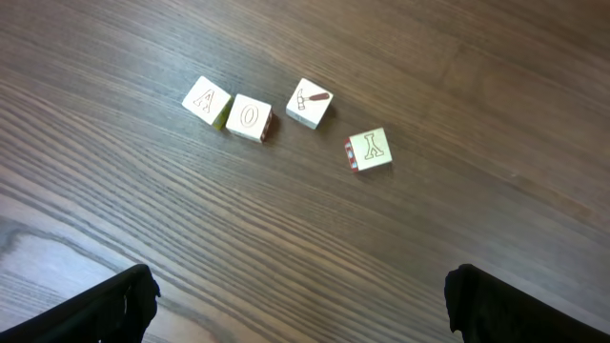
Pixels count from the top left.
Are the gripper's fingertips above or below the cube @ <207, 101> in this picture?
Below.
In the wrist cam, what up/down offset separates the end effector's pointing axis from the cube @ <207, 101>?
1.3cm up.
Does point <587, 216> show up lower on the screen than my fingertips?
No.
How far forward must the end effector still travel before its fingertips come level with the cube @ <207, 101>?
Roughly 18.2cm.
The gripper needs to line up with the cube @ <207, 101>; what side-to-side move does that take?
8.0cm left.
